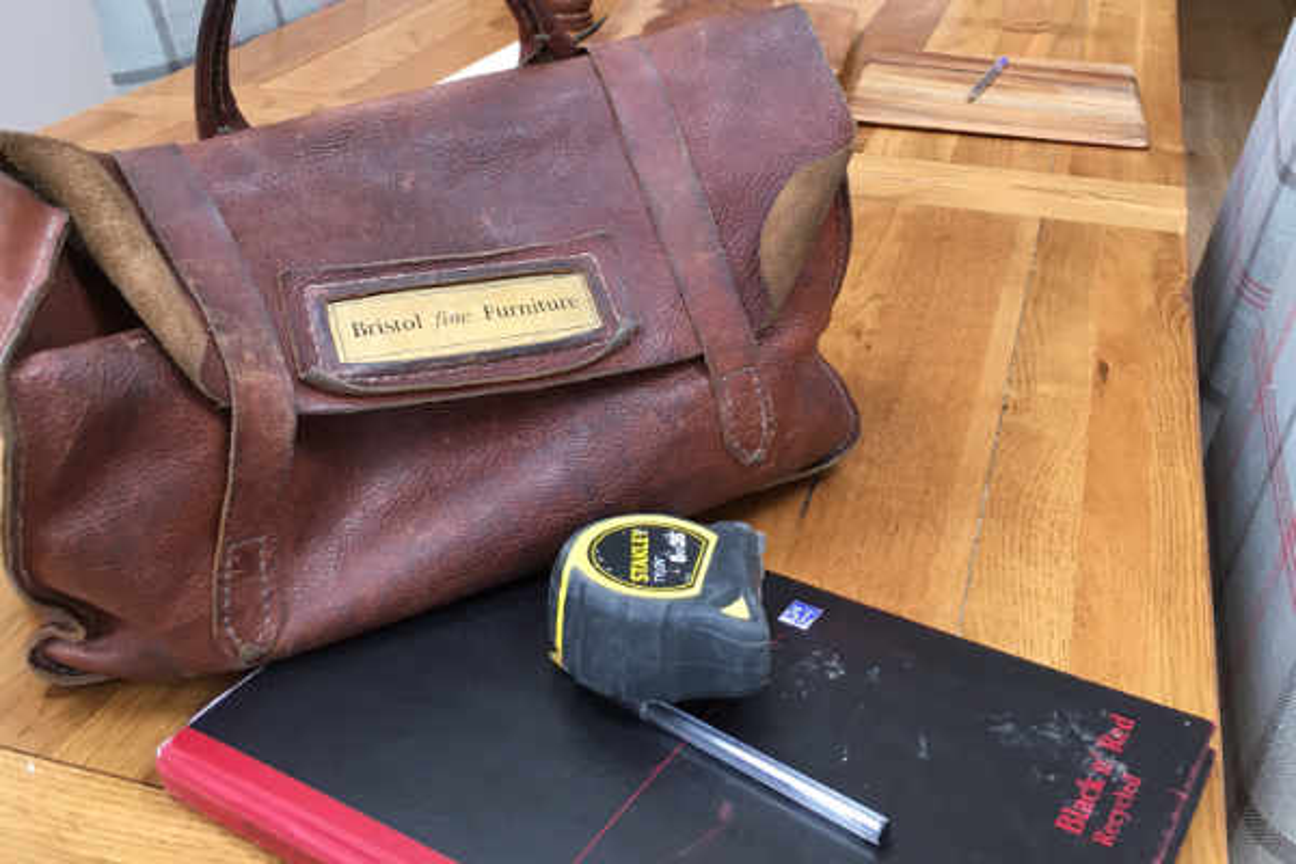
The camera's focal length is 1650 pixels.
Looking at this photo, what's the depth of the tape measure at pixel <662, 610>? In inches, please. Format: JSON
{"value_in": 22.8}
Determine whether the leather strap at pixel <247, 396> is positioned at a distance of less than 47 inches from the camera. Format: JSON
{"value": true}
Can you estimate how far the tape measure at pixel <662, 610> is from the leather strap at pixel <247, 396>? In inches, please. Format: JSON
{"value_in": 6.5}
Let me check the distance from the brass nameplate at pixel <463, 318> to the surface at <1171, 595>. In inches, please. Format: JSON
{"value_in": 12.0}
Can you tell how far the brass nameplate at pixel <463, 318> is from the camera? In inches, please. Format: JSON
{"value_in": 24.4}
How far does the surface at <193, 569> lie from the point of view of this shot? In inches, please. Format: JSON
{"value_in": 23.1}
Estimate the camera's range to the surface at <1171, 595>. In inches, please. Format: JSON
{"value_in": 26.2}
